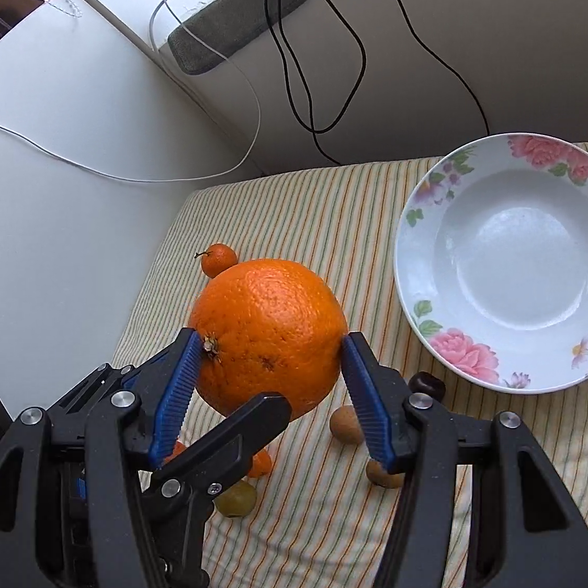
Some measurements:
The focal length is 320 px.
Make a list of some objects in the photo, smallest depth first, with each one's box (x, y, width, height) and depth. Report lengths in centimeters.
- brown round fruit: [366, 460, 38, 29], 14.3 cm
- brown round fruit: [329, 405, 36, 40], 17.2 cm
- brown round fruit: [214, 481, 43, 37], 17.8 cm

